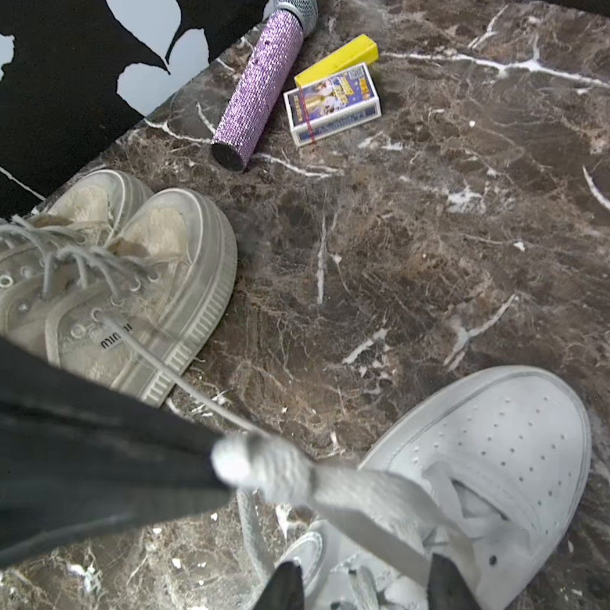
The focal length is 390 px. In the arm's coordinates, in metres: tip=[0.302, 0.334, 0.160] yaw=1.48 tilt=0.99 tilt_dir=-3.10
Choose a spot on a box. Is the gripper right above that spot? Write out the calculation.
Box: pixel (334, 104)
Where the gripper would land: (410, 586)
Gap right in the picture ≈ -0.048 m
Gap up in the picture ≈ 0.378 m
Picture right, in the arm's axes = (cos(yaw), sin(yaw)) = (cos(1.48), sin(1.48)) = (0.091, 0.996)
Picture up, in the arm's axes = (-sin(yaw), cos(yaw)) = (-0.996, 0.091)
Move = gap right × picture right + gap up × picture up = -0.048 × (0.091, 0.996) + 0.378 × (-0.996, 0.091) = (-0.381, -0.013) m
New position = tip + move = (0.302, 0.334) + (-0.381, -0.013) = (-0.079, 0.321) m
Length of the move = √((-0.381)² + (-0.013)²) = 0.381 m
Lined up (within 0.02 m)? 0.381 ≥ 0.02, so no
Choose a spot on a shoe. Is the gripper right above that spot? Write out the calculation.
Shoe: pixel (493, 445)
Where the gripper would land: (410, 586)
Gap right in the picture ≈ 0.046 m
Gap up in the picture ≈ 0.052 m
Picture right, in the arm's axes = (cos(yaw), sin(yaw)) = (cos(1.48), sin(1.48)) = (0.091, 0.996)
Picture up, in the arm's axes = (-sin(yaw), cos(yaw)) = (-0.996, 0.091)
Move = gap right × picture right + gap up × picture up = 0.046 × (0.091, 0.996) + 0.052 × (-0.996, 0.091) = (-0.048, 0.051) m
New position = tip + move = (0.302, 0.334) + (-0.048, 0.051) = (0.254, 0.385) m
Length of the move = √((-0.048)² + 0.051²) = 0.070 m
Lined up (within 0.02 m)? 0.070 ≥ 0.02, so no
